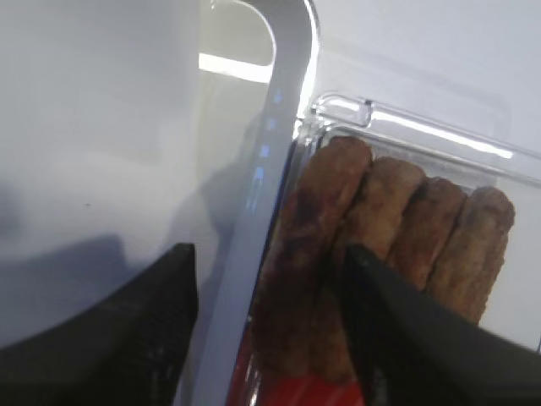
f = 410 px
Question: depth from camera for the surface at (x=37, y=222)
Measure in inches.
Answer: I'd estimate 6.3 in.

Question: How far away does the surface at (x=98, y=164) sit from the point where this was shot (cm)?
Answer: Roughly 16.3 cm from the viewpoint.

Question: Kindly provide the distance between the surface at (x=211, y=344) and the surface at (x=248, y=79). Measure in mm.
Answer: roughly 117 mm

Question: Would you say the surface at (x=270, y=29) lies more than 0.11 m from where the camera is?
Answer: Yes

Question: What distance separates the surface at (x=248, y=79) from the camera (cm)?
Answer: Around 17.5 cm.

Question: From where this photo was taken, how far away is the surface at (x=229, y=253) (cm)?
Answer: It's roughly 18.1 cm from the lens.

